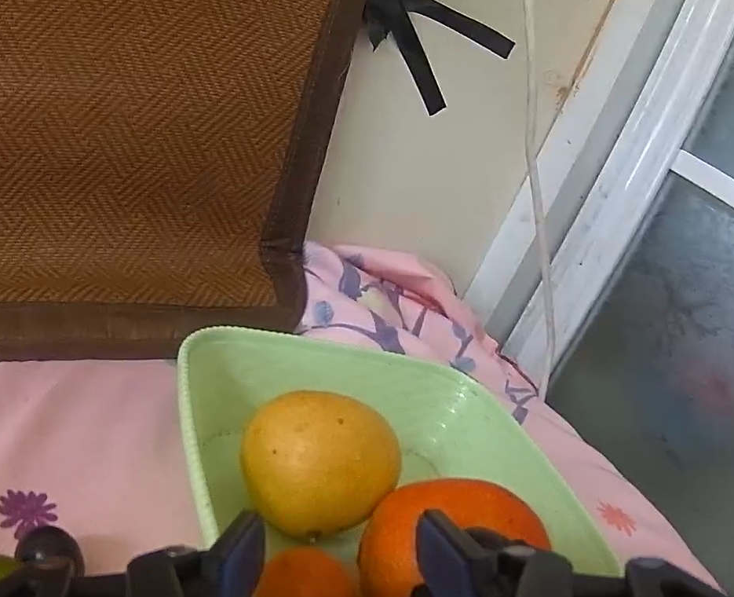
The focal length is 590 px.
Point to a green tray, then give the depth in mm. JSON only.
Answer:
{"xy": [492, 410], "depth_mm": 310}

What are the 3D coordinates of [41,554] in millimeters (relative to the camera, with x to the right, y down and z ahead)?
(-106, 80, 155)

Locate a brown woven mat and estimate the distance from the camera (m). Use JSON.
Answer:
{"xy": [52, 108], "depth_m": 0.295}

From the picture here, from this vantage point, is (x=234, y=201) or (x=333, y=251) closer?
(x=234, y=201)

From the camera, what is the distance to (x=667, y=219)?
19.43 inches

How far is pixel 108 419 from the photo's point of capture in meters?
0.258

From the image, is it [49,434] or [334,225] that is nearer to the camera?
[49,434]

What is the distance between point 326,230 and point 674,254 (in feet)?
1.037

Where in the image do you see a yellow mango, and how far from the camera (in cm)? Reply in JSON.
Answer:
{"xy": [320, 461], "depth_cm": 20.7}

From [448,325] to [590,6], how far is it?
361mm

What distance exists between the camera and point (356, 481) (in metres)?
0.209

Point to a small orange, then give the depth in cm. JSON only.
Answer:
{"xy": [307, 593], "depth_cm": 15.5}

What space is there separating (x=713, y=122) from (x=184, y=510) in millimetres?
527

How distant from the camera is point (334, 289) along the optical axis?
0.448 metres

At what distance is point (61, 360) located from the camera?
285mm

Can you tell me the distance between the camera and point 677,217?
1.592 feet

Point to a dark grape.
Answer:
(52, 546)

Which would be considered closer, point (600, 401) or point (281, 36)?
point (281, 36)

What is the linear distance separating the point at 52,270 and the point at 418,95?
31.2 cm

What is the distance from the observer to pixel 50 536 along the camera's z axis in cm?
16.1

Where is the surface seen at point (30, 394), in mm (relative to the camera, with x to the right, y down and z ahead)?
(-164, 42, 249)

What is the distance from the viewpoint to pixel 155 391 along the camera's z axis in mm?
296
